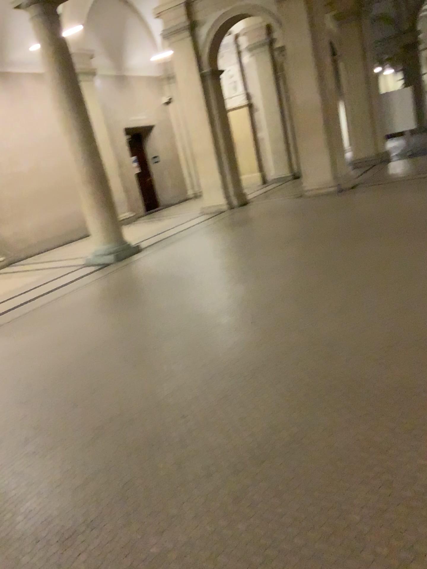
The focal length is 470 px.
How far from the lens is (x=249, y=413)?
8.45 ft

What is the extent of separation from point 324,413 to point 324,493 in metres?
0.57

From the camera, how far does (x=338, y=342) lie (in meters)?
3.19

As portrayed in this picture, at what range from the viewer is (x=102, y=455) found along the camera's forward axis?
2.49m

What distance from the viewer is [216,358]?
339 cm

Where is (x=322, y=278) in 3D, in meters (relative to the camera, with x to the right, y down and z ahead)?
(1.07, 0.00, 4.61)

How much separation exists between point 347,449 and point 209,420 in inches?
30.9

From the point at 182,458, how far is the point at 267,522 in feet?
2.05

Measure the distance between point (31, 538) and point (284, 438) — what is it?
120 centimetres

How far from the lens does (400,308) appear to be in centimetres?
350

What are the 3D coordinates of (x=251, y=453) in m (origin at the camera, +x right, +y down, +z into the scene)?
(0.18, 0.83, 2.23)

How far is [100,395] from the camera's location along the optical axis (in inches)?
126

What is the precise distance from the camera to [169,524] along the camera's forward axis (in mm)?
1908

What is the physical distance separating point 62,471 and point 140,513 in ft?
2.06

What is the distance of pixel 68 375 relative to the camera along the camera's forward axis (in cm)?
366

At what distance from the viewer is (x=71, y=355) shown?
4.09m

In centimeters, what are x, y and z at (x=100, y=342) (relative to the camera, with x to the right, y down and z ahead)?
(-101, 58, 427)

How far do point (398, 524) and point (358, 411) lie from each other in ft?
2.40
